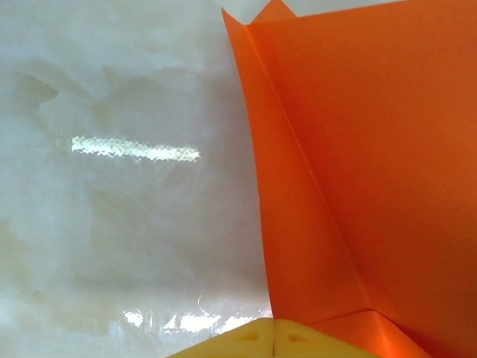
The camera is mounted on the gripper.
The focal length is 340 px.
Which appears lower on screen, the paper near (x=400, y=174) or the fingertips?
The fingertips
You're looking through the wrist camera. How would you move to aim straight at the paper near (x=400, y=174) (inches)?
Right by 1.4 inches, up by 1.5 inches
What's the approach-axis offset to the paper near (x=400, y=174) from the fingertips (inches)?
0.9 inches
